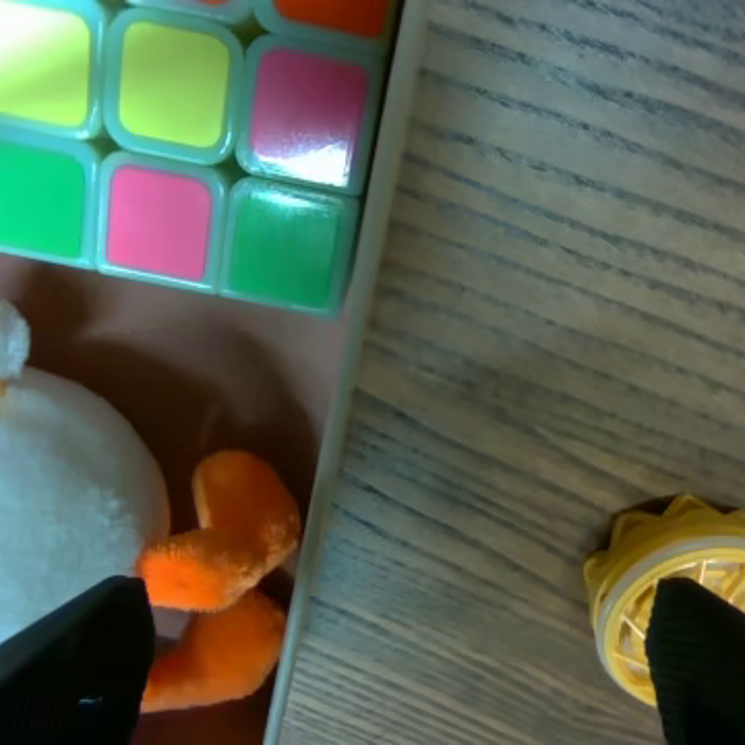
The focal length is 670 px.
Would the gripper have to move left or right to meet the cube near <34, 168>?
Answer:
left
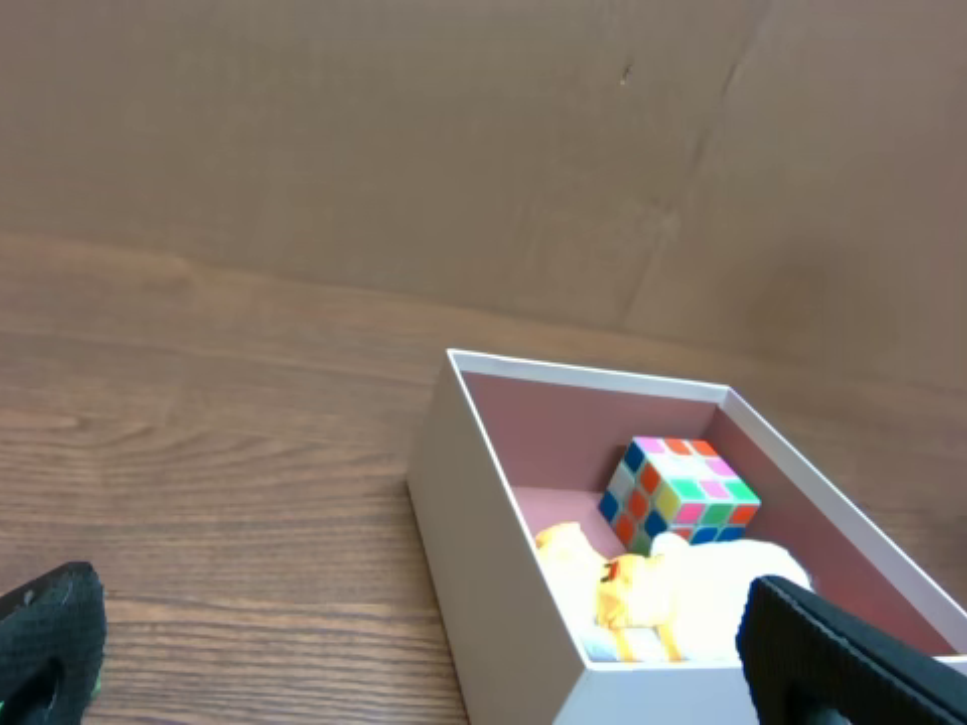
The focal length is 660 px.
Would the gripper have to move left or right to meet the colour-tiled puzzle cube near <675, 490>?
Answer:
right
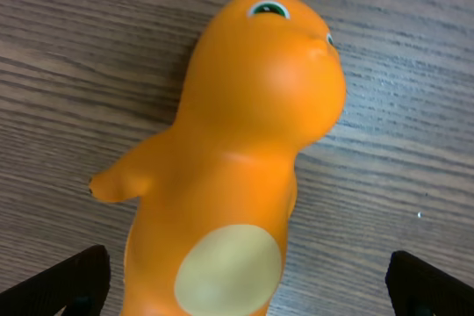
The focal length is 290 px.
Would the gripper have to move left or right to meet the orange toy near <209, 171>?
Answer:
left
